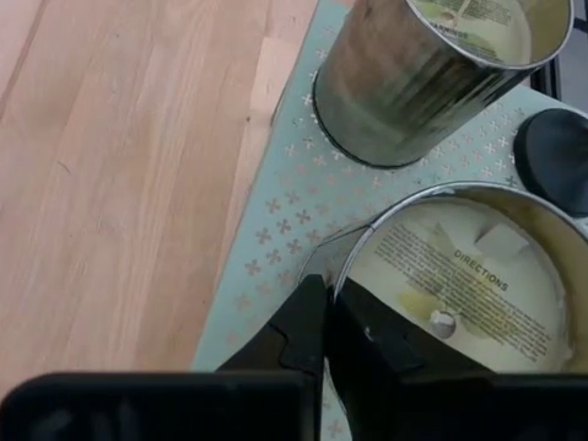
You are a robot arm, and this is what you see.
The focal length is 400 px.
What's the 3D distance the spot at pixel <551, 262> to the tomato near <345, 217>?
Not in view.
jar visible?
Yep.
For this image, determine the depth of the spot at pixel <431, 290>.
5.1 in.
